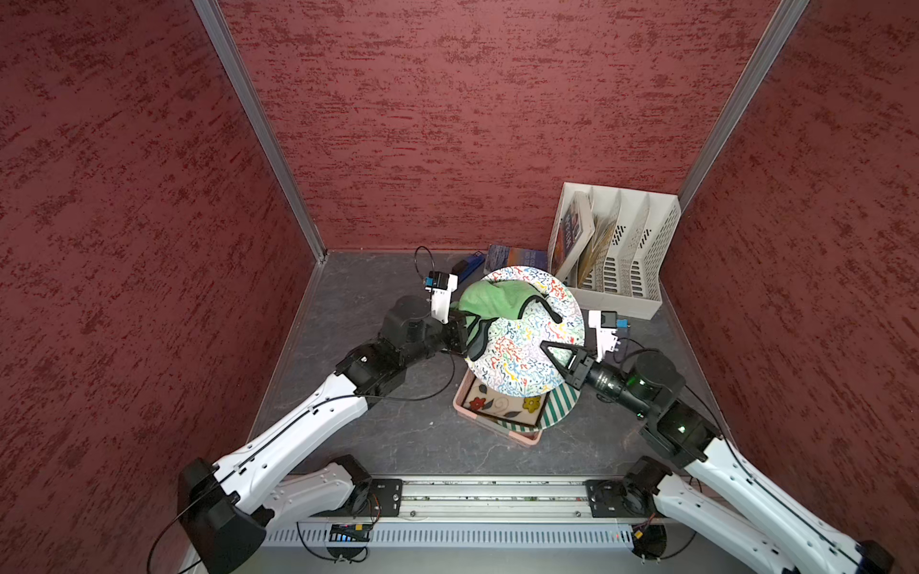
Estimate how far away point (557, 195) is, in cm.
107.6
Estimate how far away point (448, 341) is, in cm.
63.1
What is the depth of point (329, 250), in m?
1.26
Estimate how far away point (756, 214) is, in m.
0.82
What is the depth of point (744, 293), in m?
0.86
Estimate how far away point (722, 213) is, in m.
0.93
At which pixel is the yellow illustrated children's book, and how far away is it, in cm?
(601, 237), 95.9 cm
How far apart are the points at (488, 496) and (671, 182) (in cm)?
100.7
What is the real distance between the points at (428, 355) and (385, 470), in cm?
37.5
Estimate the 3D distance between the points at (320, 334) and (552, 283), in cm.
72.0
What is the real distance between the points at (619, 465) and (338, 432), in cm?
65.1
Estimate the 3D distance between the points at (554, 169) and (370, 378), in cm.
79.3
